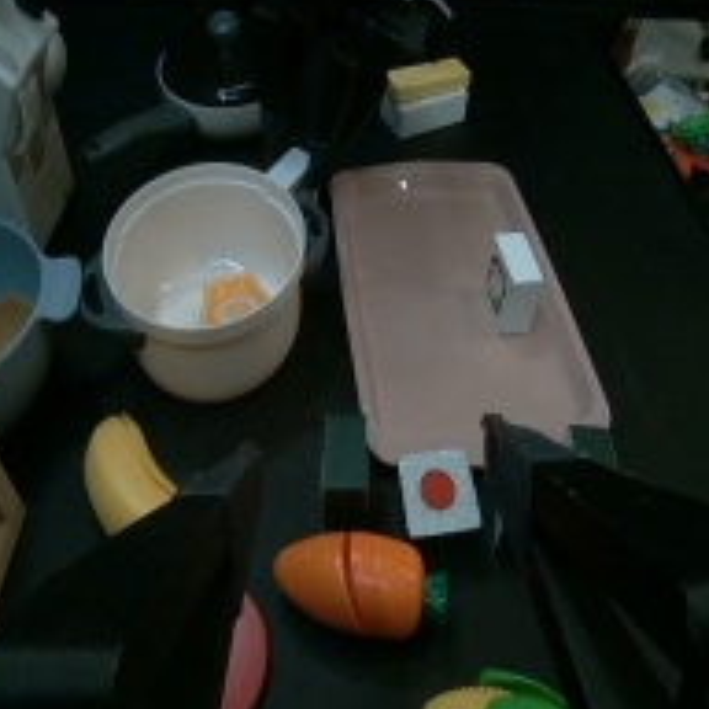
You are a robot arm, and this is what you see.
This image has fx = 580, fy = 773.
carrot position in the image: 363,577
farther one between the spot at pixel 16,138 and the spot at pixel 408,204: the spot at pixel 408,204
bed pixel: not in view
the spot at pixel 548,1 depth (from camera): 726 millimeters
